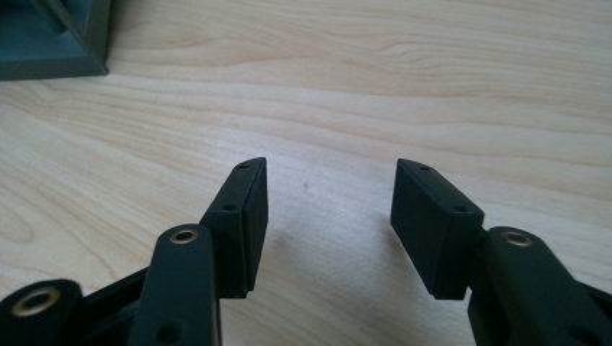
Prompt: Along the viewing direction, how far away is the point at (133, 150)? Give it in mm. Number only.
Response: 144

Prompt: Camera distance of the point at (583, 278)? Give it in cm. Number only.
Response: 10.3

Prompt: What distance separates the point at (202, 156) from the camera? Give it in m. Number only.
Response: 0.139

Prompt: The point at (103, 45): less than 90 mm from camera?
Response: No

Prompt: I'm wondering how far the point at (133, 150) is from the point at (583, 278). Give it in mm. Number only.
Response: 182

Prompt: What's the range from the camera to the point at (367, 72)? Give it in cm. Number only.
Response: 15.8

